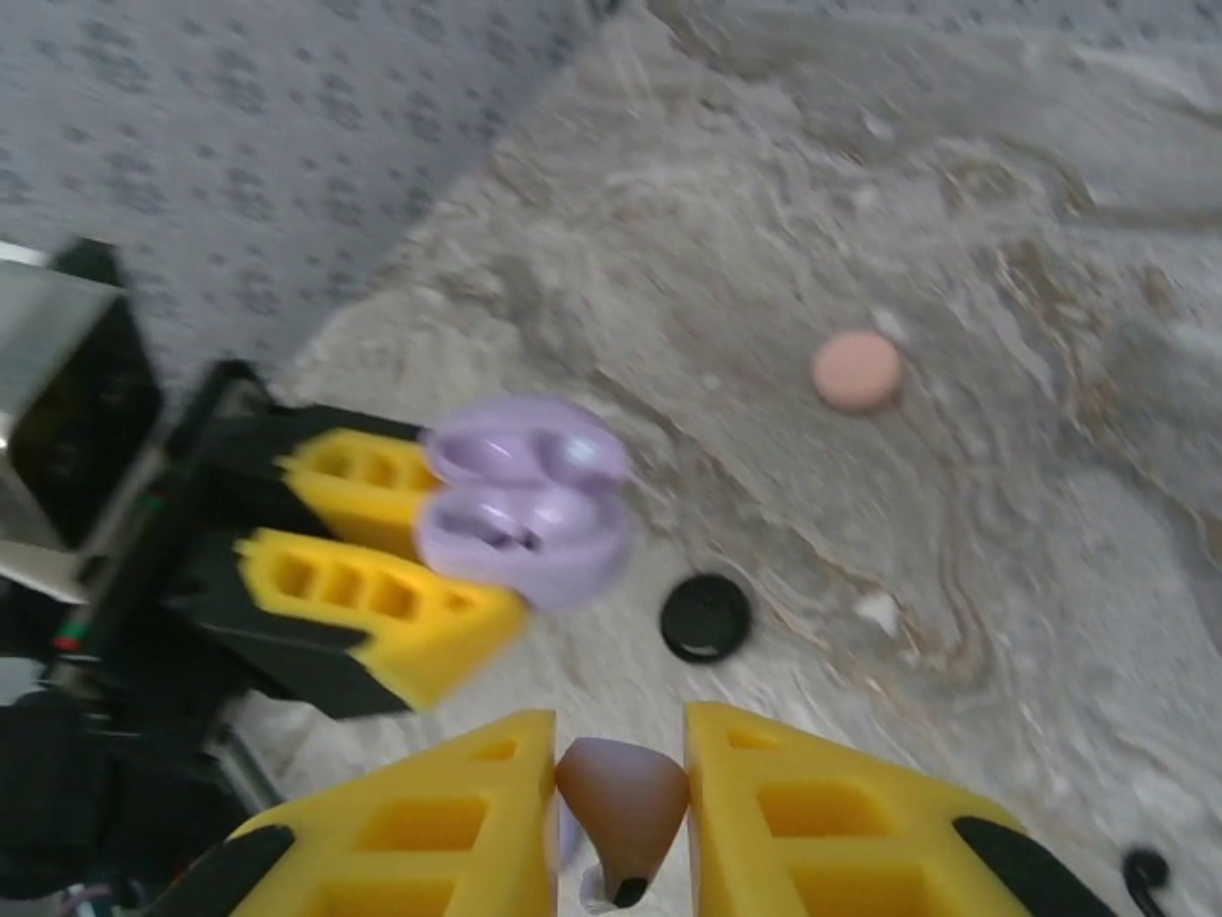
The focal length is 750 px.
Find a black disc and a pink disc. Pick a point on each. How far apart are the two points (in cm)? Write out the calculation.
Black disc: pixel (707, 612), depth ≈ 39.2 cm
Pink disc: pixel (860, 363), depth ≈ 42.9 cm
Difference across the image ≈ 16.4 cm
Depth difference = 42.9 - 39.2 = 3.7 cm
Straight-line distance = √(difference across the image² + depth difference²) = √(16.4² + 3.7²) = 16.8 cm
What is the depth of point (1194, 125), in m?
0.445
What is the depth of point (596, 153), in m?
0.642
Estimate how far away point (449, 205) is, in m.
0.686
